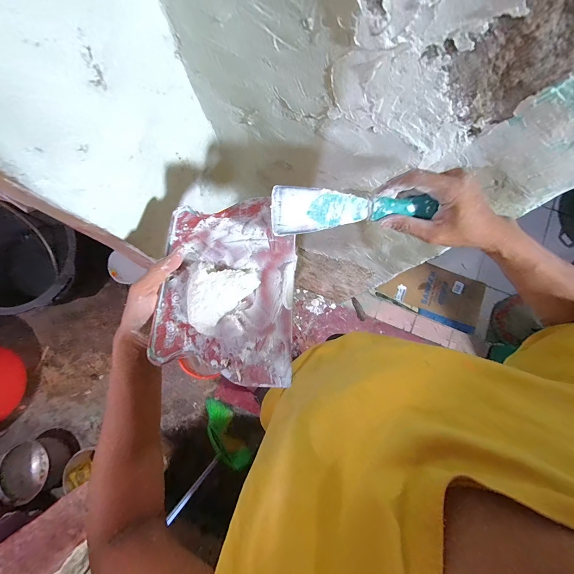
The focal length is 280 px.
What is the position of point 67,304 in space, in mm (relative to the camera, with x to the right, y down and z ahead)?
(-1161, 94, 1452)

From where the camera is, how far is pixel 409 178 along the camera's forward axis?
26.8cm

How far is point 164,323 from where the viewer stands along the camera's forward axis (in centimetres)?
28.2

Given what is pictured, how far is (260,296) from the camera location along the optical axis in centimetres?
29.0

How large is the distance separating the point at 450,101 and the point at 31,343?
1840 millimetres

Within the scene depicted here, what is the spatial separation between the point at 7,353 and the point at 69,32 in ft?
5.420

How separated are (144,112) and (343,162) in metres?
0.256

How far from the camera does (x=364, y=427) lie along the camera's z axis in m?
0.240

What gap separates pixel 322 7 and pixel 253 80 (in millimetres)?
117

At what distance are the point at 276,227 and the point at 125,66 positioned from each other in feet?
0.678

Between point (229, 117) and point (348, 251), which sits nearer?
point (229, 117)

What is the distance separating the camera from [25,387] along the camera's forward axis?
51.43 inches

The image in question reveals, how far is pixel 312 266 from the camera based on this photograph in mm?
992

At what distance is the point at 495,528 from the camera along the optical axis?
0.501ft

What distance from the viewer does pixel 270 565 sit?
0.176 meters

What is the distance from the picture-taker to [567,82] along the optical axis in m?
0.214

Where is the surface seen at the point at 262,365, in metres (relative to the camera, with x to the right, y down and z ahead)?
(-0.024, 0.076, 0.268)

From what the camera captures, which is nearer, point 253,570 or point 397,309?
point 253,570

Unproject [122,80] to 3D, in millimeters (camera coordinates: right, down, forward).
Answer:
(-157, -196, 262)

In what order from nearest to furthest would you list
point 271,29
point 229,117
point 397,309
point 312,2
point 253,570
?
point 253,570, point 312,2, point 271,29, point 229,117, point 397,309

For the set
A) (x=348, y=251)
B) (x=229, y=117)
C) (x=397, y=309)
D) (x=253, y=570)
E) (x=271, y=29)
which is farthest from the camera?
(x=397, y=309)

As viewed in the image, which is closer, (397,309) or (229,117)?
(229,117)

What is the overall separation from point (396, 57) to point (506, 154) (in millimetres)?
158
